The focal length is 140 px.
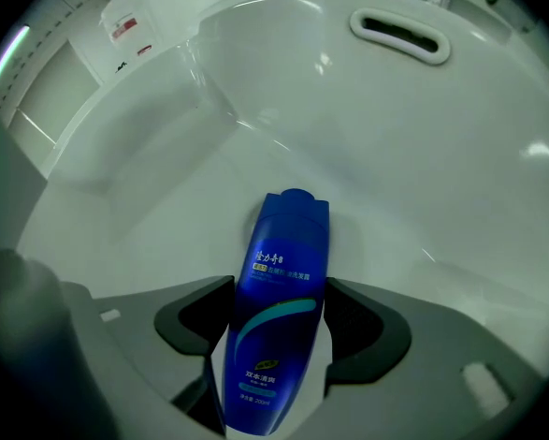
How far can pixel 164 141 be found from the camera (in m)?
0.160

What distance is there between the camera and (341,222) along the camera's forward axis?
0.381ft

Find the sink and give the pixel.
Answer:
[504,116]

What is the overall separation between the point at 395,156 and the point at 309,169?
0.243ft

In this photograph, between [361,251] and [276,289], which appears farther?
[361,251]

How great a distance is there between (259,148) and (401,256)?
177 millimetres

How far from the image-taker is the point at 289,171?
0.135 m

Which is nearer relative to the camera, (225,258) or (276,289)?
(276,289)

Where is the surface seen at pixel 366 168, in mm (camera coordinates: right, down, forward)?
(70, -39, 92)

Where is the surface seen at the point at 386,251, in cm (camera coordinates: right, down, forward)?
(9.6, 2.8, 10.1)

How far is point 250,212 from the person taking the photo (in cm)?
13.3

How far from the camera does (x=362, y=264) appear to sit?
4.18 inches

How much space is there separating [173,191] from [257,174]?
104mm

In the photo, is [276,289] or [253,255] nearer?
[276,289]

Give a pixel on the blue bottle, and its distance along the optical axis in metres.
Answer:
[284, 256], 0.100 metres

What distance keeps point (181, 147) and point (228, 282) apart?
0.605 feet

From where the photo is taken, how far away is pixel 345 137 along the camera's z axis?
8.8cm

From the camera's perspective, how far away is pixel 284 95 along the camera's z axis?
0.095m

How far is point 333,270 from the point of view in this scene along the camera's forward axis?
0.367 feet
